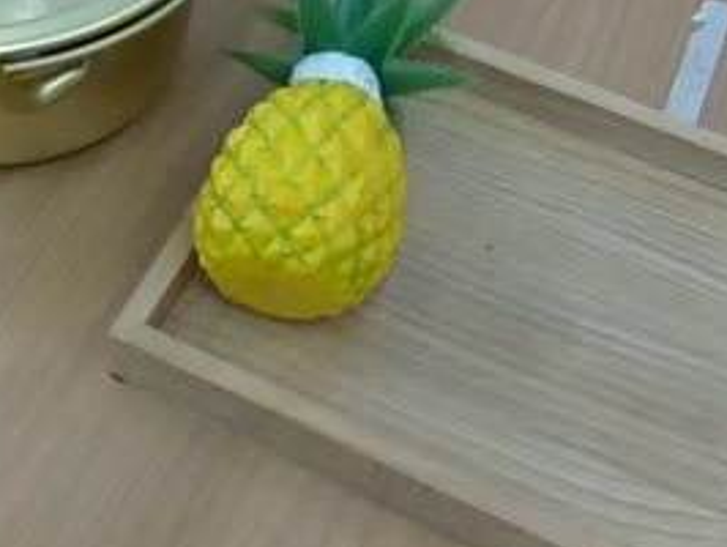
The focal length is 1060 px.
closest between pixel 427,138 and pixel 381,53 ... pixel 381,53
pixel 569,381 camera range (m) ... 0.330
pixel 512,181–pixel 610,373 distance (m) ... 0.074
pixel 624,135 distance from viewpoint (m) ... 0.377
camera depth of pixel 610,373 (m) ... 0.334
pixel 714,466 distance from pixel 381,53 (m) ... 0.155
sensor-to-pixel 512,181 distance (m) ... 0.368
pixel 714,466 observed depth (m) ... 0.322
